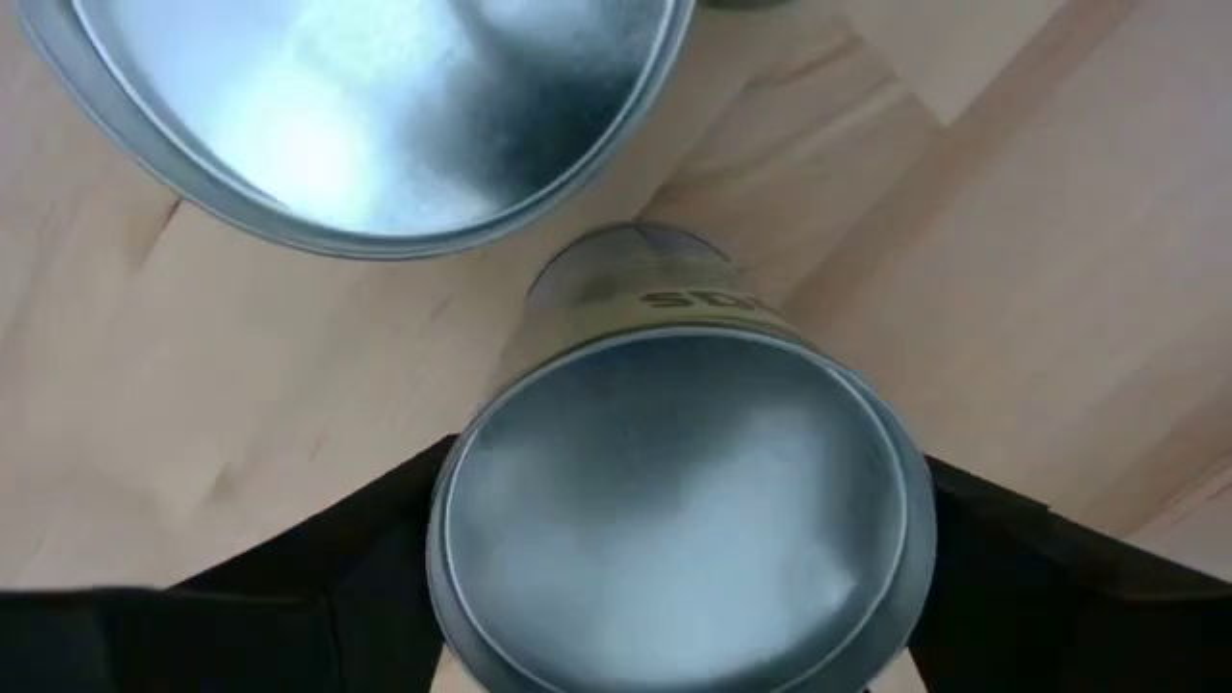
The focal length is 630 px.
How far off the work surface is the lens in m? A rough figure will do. 0.16m
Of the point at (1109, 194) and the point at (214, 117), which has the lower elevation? the point at (1109, 194)
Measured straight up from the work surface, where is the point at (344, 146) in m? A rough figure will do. 0.10m
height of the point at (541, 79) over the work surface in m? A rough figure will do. 0.10m
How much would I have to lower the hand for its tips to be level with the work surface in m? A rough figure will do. 0.07m
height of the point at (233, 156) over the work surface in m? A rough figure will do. 0.10m
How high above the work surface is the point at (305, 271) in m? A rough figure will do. 0.00m
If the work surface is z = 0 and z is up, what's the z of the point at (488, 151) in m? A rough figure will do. 0.10m
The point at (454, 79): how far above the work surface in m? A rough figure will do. 0.10m
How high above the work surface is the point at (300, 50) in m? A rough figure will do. 0.10m
